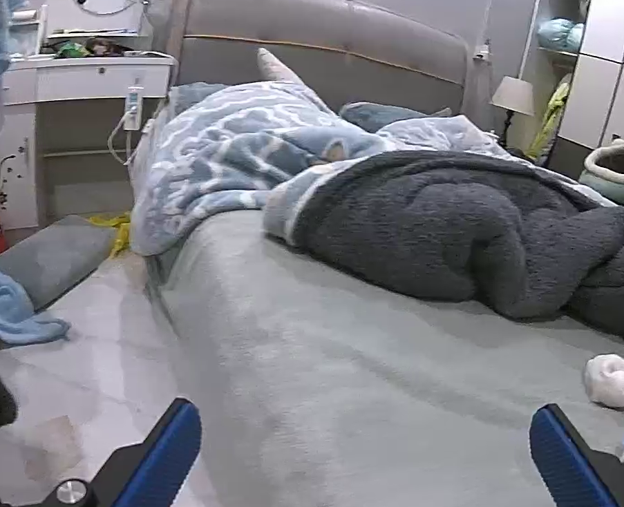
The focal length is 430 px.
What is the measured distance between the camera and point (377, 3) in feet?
5.913

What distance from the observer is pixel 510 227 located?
1.510 feet

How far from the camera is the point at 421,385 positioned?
0.344m

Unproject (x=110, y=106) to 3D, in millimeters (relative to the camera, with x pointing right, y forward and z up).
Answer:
(-781, 1434, 571)

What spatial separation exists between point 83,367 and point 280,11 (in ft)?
4.778

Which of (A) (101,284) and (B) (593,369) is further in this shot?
(A) (101,284)

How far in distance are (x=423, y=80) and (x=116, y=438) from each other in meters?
1.948

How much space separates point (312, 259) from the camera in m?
0.547

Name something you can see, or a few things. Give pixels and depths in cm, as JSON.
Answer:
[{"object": "dark grey fleece blanket", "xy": [539, 251], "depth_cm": 49.1}, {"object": "crumpled white tissue ball", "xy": [613, 378], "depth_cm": 31.7}, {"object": "grey-green bed", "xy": [366, 382], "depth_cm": 34.9}]

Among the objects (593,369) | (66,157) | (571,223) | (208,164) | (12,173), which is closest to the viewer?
(593,369)

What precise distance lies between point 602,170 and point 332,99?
1.275 metres

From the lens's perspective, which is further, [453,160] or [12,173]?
[12,173]

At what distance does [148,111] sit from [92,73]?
264 mm

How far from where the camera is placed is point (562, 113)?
219.8 centimetres

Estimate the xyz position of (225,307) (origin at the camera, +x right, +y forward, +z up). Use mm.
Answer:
(-107, 512, -65)

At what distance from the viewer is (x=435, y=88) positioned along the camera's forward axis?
1961mm

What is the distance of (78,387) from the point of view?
813 millimetres

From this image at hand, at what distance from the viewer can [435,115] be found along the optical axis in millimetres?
1994
